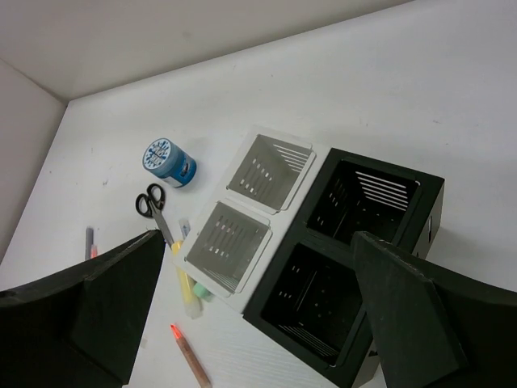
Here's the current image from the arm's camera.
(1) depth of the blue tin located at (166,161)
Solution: 52.2 centimeters
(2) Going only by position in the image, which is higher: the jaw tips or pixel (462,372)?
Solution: the jaw tips
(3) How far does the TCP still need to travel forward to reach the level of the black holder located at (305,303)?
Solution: 6.6 centimeters
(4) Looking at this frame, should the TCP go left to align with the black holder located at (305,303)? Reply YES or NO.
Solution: NO
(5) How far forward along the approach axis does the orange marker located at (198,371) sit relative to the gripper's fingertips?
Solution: 1.4 centimeters
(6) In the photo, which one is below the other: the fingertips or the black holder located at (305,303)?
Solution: the black holder located at (305,303)
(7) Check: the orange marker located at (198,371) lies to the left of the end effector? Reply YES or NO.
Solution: YES
